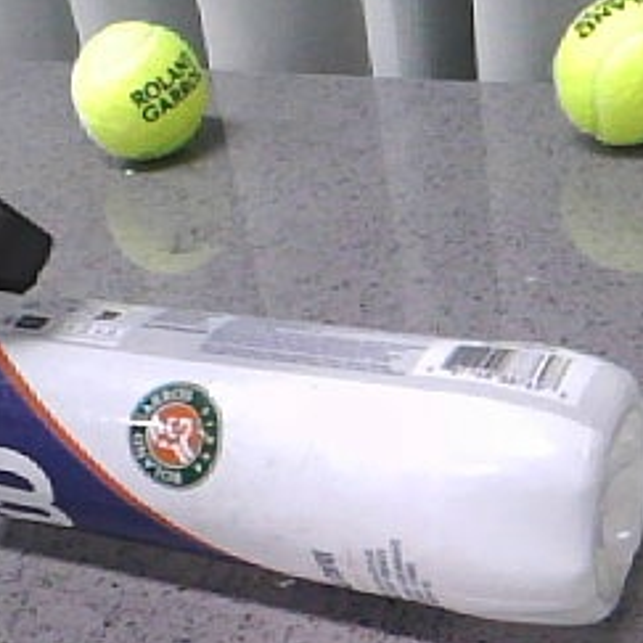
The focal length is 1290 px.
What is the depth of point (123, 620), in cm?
37.3
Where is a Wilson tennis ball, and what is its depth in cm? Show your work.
Location: (138, 78)
Endpoints: (140, 22), (140, 160)
Size in the image = 160 - 22 = 138 px
Physical size ≈ 6.7 cm
Depth = focal length · physical size / size in the image = 1290 · 6.7 / 138 = 62.6 cm
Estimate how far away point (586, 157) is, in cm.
58.3
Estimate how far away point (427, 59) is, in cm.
72.5
